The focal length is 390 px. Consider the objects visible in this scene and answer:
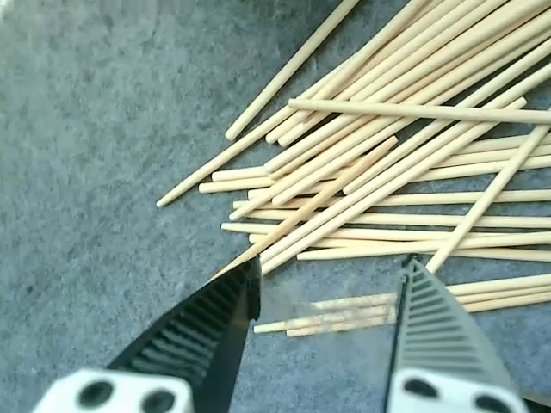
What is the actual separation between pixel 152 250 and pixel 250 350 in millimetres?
88

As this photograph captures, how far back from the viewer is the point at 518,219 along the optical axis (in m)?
0.20

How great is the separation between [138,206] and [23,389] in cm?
17.6

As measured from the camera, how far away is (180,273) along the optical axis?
0.24m

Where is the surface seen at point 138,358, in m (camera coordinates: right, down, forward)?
(-0.029, 0.033, 0.084)

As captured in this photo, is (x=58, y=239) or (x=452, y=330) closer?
(x=452, y=330)

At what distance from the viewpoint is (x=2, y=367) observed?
0.924 feet

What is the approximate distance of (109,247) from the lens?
0.24 metres

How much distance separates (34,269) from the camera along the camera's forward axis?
25.5 cm

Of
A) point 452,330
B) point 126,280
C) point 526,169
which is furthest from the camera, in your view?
point 126,280

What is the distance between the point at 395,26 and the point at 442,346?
15.0 centimetres

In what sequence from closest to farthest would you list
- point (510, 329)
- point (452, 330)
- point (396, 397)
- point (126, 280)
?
1. point (396, 397)
2. point (452, 330)
3. point (510, 329)
4. point (126, 280)

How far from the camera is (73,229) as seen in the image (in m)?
0.24

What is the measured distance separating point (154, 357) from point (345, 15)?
0.569 feet

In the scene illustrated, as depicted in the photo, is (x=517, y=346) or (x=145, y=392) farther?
(x=517, y=346)

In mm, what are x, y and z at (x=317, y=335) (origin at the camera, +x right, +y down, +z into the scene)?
(26, 78, 235)

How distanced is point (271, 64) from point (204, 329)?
14.8 centimetres

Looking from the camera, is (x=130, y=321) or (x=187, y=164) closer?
(x=187, y=164)

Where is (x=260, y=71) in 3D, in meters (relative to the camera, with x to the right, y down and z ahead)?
(-0.007, -0.070, 0.203)

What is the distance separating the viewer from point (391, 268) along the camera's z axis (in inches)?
8.54

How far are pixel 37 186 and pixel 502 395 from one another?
0.841ft

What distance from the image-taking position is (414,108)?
181 mm

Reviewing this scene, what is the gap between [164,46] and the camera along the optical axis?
0.682 feet
